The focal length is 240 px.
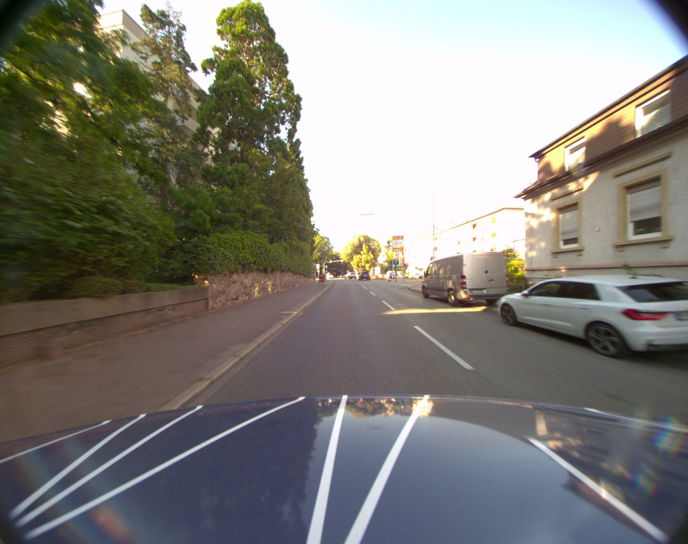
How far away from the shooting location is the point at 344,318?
8.64 meters

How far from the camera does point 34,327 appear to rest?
12.5 ft

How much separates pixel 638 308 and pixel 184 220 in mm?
15938

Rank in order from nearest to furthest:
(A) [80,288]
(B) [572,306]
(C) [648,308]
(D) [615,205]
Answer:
1. (C) [648,308]
2. (A) [80,288]
3. (B) [572,306]
4. (D) [615,205]

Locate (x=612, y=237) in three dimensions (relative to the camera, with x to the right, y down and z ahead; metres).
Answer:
(10.17, -1.42, 9.19)

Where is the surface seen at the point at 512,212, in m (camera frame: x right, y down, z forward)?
(28.73, -10.72, 41.49)

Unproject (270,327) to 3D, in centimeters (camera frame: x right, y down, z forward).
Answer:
(-221, 158, 717)

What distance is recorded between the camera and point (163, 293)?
21.2 feet

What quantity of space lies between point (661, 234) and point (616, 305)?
6.71m

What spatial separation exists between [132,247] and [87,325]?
1726mm

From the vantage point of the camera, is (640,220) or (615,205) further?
(615,205)

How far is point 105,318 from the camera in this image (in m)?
4.91

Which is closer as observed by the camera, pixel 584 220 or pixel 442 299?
pixel 584 220

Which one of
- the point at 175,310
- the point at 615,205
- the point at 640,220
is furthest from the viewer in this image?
the point at 615,205

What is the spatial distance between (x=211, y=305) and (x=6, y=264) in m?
5.35

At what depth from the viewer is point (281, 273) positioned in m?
17.9

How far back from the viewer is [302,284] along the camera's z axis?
2578 centimetres

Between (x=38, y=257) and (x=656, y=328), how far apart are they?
10126mm

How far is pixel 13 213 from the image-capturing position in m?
3.39

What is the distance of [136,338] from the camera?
566 cm

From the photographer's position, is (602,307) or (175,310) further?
(175,310)

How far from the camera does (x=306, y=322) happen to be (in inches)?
327

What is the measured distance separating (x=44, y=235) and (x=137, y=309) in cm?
248
